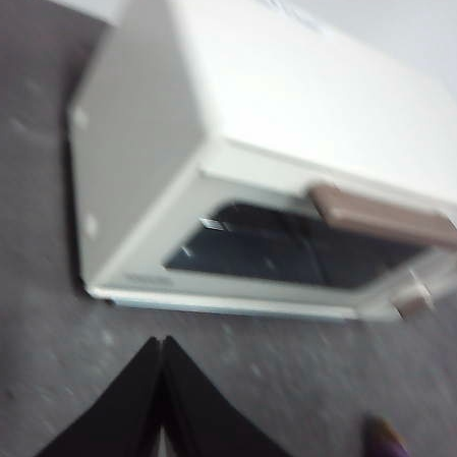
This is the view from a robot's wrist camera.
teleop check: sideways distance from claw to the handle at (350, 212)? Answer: 10.8 cm right to line up with the handle at (350, 212).
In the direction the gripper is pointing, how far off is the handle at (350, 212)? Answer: Roughly 15.2 cm.
